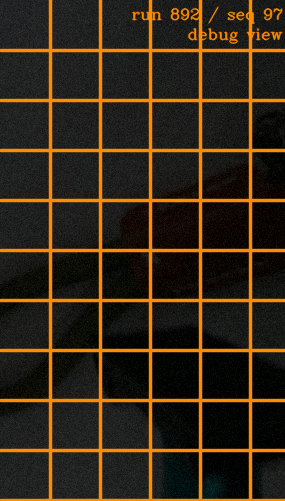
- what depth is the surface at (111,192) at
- 12.3 cm
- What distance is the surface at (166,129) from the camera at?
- 11.7 cm
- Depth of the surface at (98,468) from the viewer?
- 13.7 cm
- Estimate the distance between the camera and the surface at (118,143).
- 12.0 cm
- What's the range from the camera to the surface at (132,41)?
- 11.5 cm
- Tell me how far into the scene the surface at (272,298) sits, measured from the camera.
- 12.0 cm
